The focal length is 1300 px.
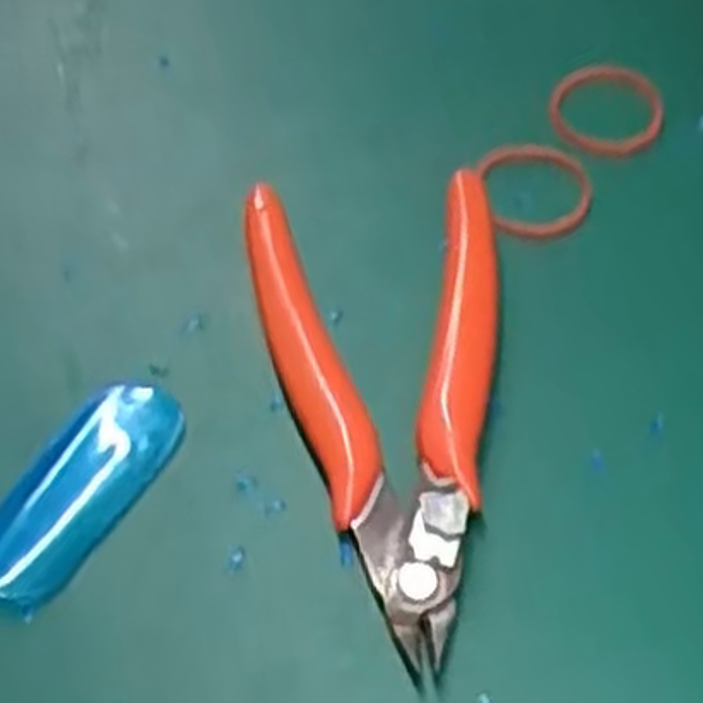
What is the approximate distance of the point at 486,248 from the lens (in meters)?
0.299

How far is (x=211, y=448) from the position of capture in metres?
0.282

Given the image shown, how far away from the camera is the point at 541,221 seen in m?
0.316

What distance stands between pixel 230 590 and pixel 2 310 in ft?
0.379

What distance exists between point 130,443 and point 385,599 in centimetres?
7.1

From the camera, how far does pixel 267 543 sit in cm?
26.8

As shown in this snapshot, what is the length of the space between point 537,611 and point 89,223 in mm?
153

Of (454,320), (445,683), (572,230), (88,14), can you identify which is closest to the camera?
(445,683)

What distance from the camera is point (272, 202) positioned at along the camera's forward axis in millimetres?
301

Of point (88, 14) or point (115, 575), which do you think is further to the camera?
point (88, 14)

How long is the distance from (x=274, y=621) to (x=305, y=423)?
0.136 ft

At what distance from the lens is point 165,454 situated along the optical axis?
0.929 ft

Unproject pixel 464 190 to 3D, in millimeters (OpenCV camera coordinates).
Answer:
(26, -38, 306)

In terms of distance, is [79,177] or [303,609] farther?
[79,177]

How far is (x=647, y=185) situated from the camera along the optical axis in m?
0.319

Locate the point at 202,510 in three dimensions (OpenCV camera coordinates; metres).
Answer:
(-0.031, 0.033, 0.273)

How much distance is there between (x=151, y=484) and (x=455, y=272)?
81 millimetres

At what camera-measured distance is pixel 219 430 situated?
28.5cm

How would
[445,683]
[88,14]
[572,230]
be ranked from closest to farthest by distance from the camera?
[445,683]
[572,230]
[88,14]

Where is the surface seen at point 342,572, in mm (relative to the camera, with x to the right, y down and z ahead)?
(-2, 44, 260)

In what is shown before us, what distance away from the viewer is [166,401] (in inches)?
11.33

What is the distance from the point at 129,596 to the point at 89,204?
0.379 ft

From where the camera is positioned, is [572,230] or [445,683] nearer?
[445,683]
